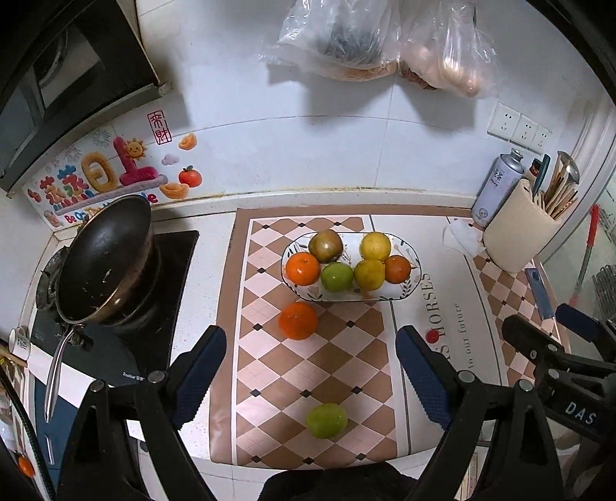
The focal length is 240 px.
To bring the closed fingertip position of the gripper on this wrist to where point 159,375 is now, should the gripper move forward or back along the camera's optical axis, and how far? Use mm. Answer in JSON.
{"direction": "back", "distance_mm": 62}

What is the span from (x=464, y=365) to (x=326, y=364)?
10.74 inches

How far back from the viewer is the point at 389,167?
0.505 m

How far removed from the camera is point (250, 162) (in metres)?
0.482

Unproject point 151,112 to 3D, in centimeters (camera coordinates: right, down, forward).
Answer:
(-32.7, -30.7, 33.3)

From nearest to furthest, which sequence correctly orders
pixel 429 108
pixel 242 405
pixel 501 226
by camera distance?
pixel 242 405 → pixel 429 108 → pixel 501 226

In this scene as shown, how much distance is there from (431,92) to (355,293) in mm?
436

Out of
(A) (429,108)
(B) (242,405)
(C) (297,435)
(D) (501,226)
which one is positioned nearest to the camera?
(C) (297,435)

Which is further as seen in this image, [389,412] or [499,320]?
[499,320]

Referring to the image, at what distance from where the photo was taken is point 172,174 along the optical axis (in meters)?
0.478

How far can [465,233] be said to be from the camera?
0.524 m

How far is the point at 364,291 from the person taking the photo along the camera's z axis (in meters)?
0.439

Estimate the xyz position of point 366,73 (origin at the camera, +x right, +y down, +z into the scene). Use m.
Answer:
(0.091, -0.302, 0.283)

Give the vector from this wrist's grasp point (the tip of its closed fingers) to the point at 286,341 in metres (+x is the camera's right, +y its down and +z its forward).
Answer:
(-0.041, 0.107, 0.268)

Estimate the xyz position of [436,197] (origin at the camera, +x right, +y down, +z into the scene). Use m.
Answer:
(0.348, -0.174, 0.567)

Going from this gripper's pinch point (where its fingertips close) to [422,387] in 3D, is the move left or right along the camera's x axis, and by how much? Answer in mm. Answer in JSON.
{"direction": "right", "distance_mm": 47}

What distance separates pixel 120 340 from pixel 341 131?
65.7 centimetres

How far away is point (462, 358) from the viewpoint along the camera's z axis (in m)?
0.361

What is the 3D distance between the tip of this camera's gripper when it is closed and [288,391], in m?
0.286

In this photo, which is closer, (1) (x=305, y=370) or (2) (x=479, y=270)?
(1) (x=305, y=370)

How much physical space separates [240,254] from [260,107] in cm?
31.3

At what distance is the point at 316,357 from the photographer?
383 millimetres

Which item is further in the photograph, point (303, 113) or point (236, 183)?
point (236, 183)

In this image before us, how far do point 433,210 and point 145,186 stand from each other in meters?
0.785

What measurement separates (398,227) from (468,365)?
0.358 metres

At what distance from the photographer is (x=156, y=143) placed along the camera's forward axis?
400 mm

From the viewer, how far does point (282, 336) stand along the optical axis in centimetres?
40.4
